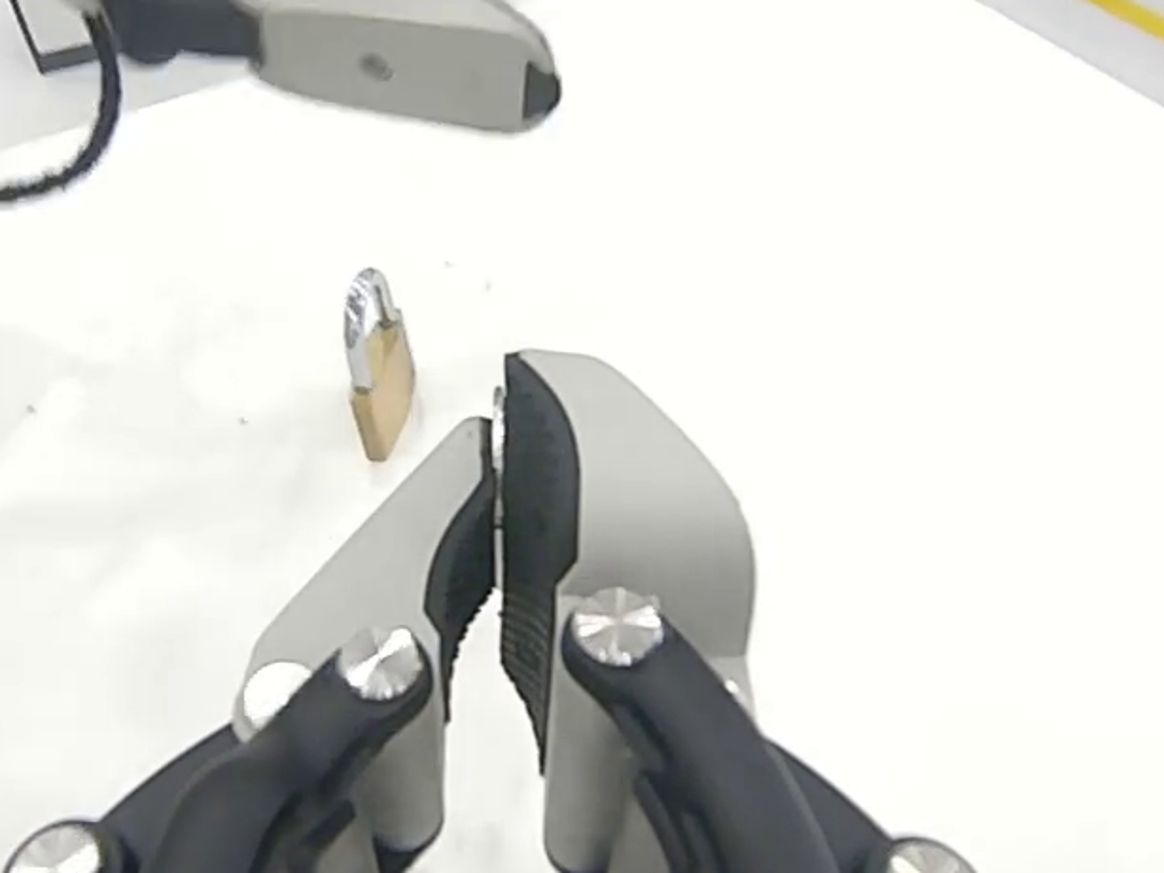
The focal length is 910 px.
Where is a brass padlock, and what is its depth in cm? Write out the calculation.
Location: (370, 330)
Opposite edges: (370, 269), (389, 455)
Size in pixels = √((389 - 370)² + (455 - 269)²) = 187 px
Real size ≈ 6.5 cm
Distance from the camera = focal length × real size / size in pixels = 910 × 6.5 / 187 = 31.6 cm
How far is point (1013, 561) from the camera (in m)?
0.268
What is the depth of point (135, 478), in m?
0.328
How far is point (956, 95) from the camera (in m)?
0.439
